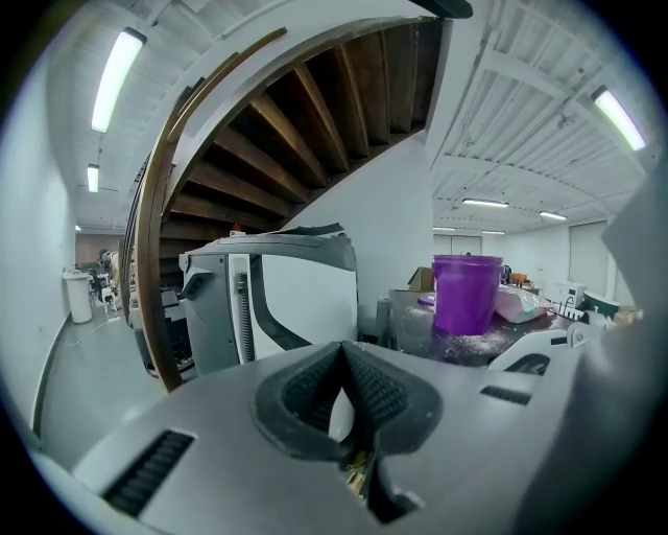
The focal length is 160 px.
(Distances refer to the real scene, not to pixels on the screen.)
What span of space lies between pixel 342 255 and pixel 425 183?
5.175ft

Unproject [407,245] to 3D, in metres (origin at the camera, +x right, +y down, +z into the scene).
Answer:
(0.733, -0.219, 1.551)

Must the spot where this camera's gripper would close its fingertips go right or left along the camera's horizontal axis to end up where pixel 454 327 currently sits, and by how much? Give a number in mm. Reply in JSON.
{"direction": "right", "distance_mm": 239}

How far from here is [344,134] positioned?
1.123m

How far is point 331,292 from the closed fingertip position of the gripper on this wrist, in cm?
32.9

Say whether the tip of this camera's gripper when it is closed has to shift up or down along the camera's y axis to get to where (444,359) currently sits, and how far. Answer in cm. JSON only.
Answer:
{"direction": "down", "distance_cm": 10.2}

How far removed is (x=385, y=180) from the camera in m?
1.495

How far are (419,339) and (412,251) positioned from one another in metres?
1.457

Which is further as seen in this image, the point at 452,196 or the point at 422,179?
the point at 452,196

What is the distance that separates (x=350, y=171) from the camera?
5.018 feet

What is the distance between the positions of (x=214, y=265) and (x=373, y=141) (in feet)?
5.852

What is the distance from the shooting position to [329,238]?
1.645 ft

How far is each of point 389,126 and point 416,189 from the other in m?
0.683

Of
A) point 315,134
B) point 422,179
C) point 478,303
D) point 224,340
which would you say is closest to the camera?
point 478,303

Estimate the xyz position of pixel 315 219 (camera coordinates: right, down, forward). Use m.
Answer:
(-0.233, -0.508, 1.686)

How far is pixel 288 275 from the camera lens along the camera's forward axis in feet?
1.338

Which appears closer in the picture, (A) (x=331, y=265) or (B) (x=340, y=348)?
(B) (x=340, y=348)

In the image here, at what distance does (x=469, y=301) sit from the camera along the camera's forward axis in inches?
10.04

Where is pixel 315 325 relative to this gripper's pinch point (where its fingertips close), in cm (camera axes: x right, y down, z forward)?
(-6.7, 11.3, 31.3)

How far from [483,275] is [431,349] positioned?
0.559 ft

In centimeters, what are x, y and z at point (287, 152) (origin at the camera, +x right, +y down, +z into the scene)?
(-35.7, -82.5, 96.7)

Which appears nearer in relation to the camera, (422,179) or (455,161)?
(422,179)

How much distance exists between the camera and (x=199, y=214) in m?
0.918

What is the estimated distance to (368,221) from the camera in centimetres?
158.5

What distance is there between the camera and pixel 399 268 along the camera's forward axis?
1.595 meters

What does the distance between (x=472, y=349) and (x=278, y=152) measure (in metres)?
1.401

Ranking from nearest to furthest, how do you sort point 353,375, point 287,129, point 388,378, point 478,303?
point 388,378, point 353,375, point 478,303, point 287,129
